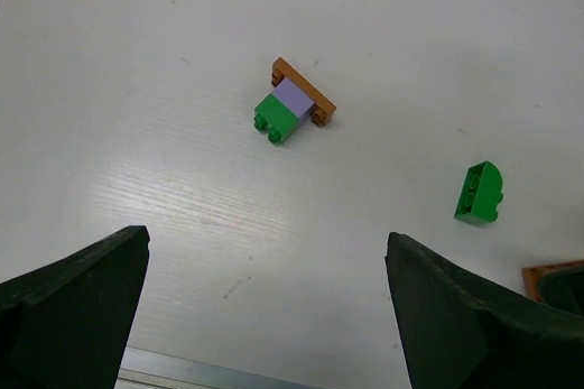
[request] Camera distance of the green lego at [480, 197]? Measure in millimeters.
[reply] 351 mm
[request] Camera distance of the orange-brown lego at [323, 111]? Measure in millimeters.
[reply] 356 mm
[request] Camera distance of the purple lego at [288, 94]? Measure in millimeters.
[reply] 354 mm
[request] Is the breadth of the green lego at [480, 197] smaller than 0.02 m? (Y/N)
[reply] N
